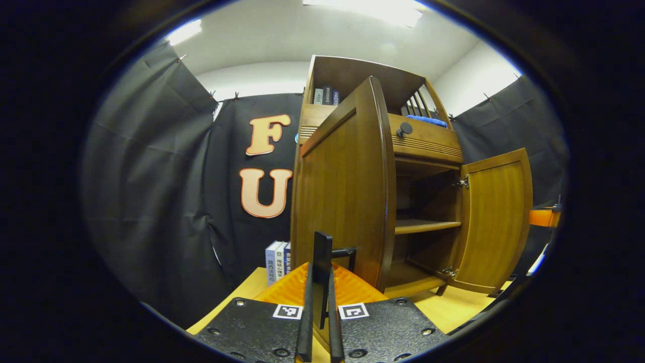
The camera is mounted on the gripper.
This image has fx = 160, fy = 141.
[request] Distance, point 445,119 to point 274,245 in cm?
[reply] 94.0cm.
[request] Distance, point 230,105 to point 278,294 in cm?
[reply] 136.9cm.
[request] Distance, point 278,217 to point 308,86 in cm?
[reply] 77.2cm.
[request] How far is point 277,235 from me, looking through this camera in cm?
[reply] 89.7cm.
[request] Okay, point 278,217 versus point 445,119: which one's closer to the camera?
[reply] Point 445,119.
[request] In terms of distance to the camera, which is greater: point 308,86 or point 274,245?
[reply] Point 274,245.
